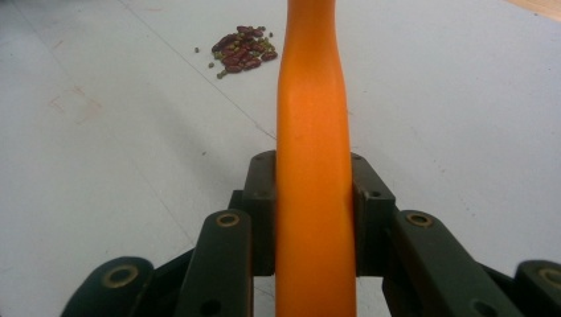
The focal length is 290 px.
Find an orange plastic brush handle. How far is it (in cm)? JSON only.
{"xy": [316, 291], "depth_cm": 7.5}
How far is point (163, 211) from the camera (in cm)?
19.8
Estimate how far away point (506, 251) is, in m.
0.179
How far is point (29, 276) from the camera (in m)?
0.179
